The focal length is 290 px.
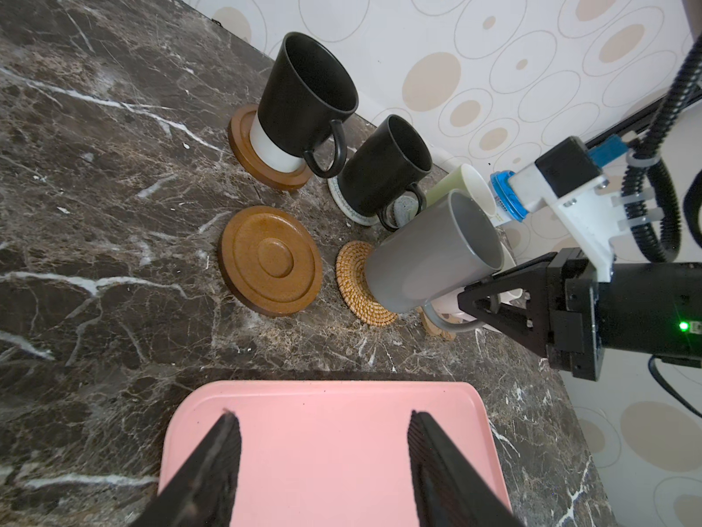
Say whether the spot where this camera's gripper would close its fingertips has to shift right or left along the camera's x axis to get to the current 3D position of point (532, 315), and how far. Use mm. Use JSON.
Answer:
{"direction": "right", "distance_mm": 149}

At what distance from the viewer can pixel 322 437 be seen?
0.834 feet

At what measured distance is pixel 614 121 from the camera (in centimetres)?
70.3

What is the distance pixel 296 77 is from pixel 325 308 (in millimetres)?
207

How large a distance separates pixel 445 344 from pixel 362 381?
0.614 feet

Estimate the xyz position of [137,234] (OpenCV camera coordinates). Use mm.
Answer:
(-170, -22, 221)

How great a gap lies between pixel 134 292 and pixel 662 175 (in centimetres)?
37.3

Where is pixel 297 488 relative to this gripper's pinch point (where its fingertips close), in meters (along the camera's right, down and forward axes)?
(-0.032, 0.112, 0.132)

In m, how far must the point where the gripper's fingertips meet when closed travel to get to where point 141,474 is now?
0.159

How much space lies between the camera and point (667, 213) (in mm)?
218

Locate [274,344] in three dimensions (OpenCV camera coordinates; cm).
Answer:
(-7.0, 6.8, 26.2)

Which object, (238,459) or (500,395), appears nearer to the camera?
(238,459)

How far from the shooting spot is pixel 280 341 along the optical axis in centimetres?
26.7

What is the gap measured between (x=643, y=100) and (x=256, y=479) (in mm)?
931

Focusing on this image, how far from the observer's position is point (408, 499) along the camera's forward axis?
28.9 cm

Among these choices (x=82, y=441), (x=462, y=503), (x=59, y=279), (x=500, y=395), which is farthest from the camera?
(x=500, y=395)

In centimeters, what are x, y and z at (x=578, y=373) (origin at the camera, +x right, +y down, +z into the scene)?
(15.0, 6.9, 21.1)

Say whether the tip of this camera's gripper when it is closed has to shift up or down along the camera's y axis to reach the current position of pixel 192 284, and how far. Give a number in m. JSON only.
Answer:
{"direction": "up", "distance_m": 0.035}

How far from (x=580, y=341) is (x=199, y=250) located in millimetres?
292

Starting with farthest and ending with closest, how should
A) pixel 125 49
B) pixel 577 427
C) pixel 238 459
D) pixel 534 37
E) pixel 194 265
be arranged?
pixel 577 427 → pixel 534 37 → pixel 125 49 → pixel 194 265 → pixel 238 459

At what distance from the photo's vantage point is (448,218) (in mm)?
261

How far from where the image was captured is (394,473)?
28.9 centimetres

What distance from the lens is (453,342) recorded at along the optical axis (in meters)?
0.446

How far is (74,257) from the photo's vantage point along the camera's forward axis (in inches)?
7.42

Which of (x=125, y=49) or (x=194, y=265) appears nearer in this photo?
(x=194, y=265)

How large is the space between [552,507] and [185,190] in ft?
2.004

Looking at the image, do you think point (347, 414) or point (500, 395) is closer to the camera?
point (347, 414)
